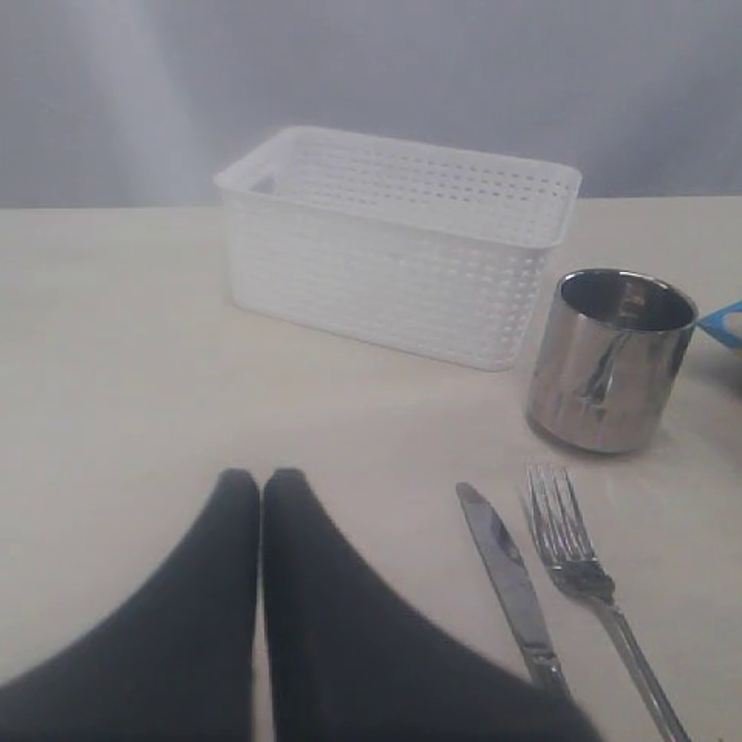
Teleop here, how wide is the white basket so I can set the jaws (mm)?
196 millimetres

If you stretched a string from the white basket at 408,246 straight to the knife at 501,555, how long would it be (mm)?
182 millimetres

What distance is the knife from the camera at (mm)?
350 millimetres

